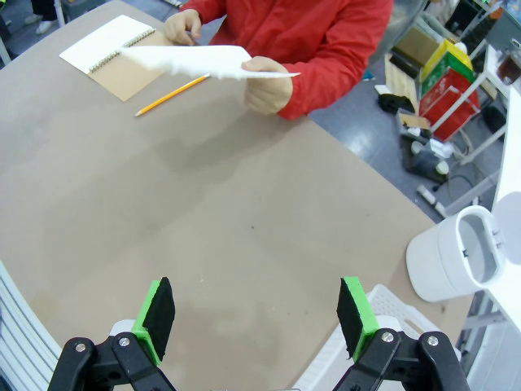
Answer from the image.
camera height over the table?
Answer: ~16.9 in
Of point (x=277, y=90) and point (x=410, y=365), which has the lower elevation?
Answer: point (x=277, y=90)
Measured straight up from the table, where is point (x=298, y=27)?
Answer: ~3.8 in
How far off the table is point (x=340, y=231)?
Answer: ~0.0 in
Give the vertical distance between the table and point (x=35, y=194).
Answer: ~0.0 in
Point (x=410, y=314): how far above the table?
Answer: ~2.8 in
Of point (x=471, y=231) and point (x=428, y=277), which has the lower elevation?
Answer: point (x=428, y=277)
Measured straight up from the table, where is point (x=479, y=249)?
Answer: ~3.4 in
